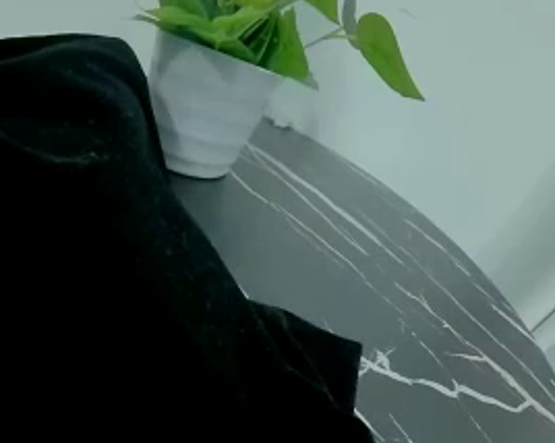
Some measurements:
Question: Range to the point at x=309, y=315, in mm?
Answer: 177mm.

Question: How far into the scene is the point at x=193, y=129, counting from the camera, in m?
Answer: 0.247m.

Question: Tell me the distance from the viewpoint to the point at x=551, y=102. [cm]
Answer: 54.0cm.

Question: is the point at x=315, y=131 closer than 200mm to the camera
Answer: No.

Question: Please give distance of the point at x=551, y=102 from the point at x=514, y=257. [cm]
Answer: 42.3cm.

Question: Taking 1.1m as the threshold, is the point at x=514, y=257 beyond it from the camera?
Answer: No.

